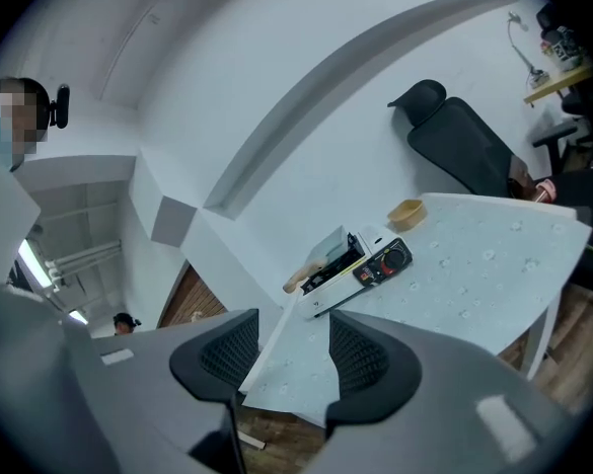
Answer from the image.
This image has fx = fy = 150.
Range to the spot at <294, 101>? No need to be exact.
~581 mm
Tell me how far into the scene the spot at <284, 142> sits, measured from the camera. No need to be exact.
~699 mm
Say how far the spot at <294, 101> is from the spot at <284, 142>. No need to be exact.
~203 mm
